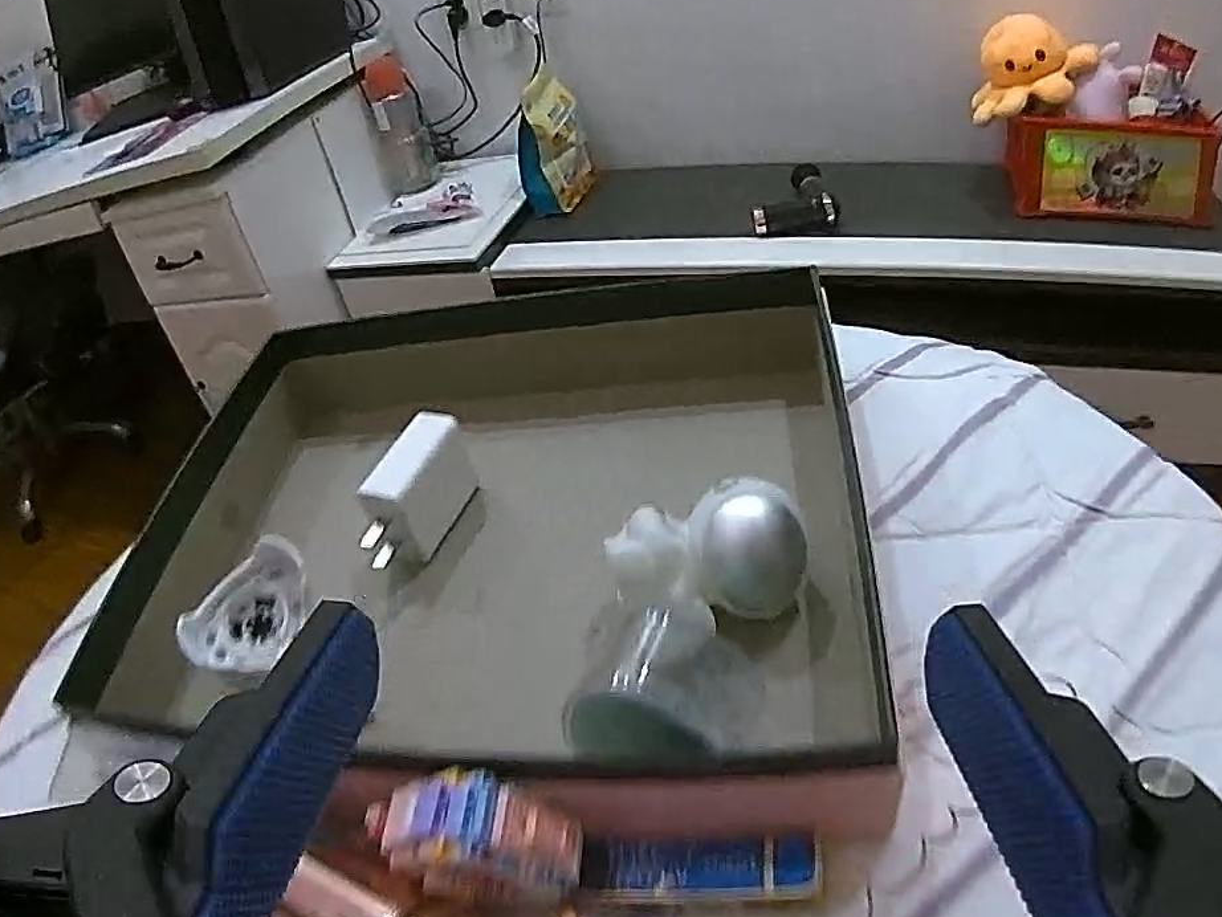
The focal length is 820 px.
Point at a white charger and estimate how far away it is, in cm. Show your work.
Location: (423, 483)
Edges: (376, 463), (452, 524)
Apparent size = sqrt((452 - 376)^2 + (524 - 463)^2) = 97 px
Actual size ≈ 4.1 cm
Depth = focal length * actual size / apparent size = 820 * 4.1 / 97 = 34.7 cm
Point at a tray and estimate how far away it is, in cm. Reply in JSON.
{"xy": [593, 404], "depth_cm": 39.6}
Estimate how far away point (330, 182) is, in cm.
129.6
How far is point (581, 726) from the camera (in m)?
0.204
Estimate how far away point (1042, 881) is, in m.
0.068
